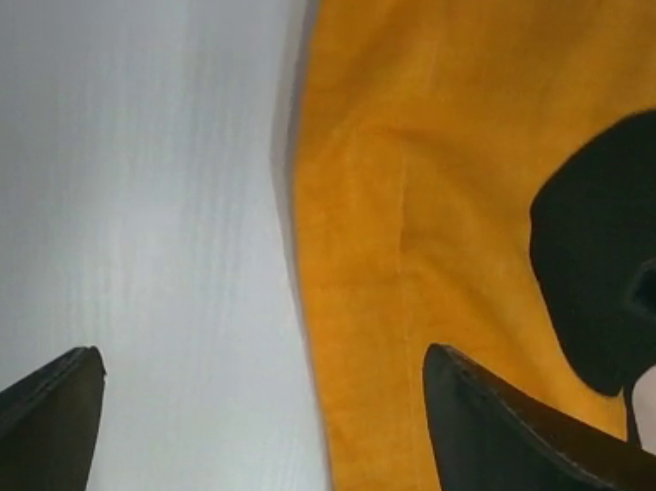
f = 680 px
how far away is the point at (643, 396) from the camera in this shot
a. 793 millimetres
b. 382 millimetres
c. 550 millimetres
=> b
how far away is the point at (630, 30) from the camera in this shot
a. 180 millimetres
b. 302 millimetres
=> b
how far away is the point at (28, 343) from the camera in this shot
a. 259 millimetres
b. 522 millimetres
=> a
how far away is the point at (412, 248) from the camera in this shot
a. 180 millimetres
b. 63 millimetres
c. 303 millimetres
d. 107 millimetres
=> c
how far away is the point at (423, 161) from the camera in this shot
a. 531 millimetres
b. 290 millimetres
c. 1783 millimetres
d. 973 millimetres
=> b
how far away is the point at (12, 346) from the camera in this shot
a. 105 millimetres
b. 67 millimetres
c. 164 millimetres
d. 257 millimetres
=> d
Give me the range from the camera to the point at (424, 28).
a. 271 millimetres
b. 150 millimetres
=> a
